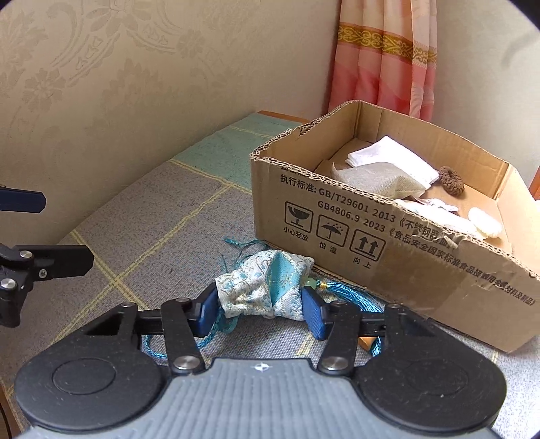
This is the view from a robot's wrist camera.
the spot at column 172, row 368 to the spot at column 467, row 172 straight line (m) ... 0.38
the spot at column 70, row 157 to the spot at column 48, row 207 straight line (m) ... 0.06
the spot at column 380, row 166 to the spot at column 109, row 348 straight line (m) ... 0.25
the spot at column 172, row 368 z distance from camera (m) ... 0.05
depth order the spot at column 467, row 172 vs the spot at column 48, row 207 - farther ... spot at column 467, row 172
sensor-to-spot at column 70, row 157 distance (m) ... 0.21
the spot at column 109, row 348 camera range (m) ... 0.06
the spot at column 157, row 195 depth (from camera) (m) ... 0.26
